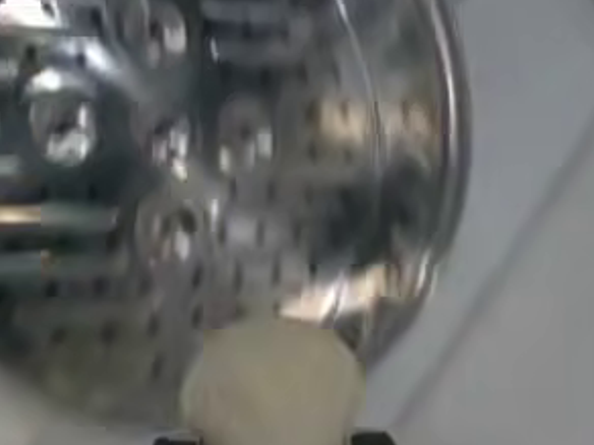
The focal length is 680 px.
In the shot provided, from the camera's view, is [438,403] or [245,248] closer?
[245,248]

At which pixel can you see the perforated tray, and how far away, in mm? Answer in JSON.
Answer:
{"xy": [135, 131], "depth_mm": 346}

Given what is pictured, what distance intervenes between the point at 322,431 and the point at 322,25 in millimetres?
268

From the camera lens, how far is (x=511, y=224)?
2.107 feet

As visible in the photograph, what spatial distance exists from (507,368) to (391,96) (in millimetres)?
281

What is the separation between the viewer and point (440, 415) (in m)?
0.561

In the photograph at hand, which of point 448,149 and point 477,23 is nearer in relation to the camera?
point 448,149

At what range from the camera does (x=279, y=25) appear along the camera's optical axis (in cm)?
39.9

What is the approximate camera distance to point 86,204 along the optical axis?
0.328 meters

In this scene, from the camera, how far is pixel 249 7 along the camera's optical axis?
38.9 centimetres

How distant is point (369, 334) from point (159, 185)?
5.16 inches

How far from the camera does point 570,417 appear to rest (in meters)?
0.505

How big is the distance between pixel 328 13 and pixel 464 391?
33.2 centimetres

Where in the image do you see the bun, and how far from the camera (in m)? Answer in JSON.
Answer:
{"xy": [273, 409], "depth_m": 0.219}

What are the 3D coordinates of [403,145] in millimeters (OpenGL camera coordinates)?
(59, 43, -393)

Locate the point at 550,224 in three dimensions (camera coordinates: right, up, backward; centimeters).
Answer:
(23.8, -0.4, -66.2)

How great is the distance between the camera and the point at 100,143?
33.5cm

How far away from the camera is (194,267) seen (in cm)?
35.5
